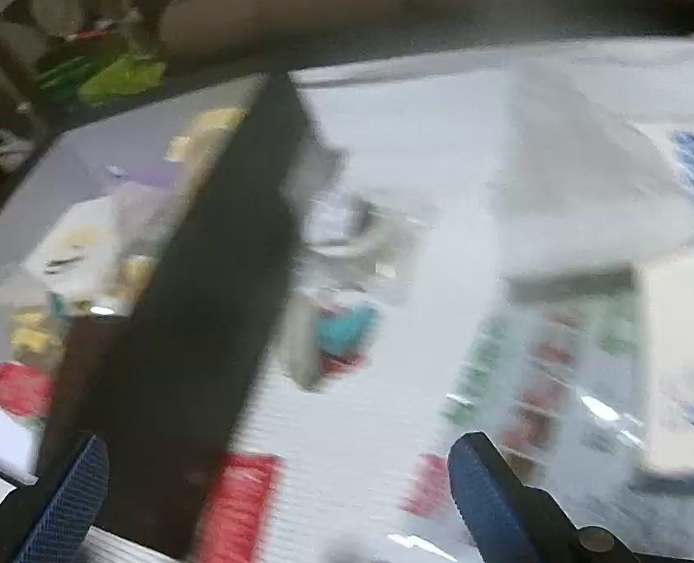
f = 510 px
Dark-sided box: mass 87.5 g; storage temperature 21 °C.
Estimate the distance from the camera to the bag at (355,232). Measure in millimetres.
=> 319
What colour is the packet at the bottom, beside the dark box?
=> Red
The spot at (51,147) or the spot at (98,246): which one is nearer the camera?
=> spot at (98,246)
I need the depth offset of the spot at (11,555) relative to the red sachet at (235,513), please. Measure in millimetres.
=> -189
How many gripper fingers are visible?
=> There are two gripper fingers visible.
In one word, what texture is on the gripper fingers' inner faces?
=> Ridged
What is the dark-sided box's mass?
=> 87.5 g
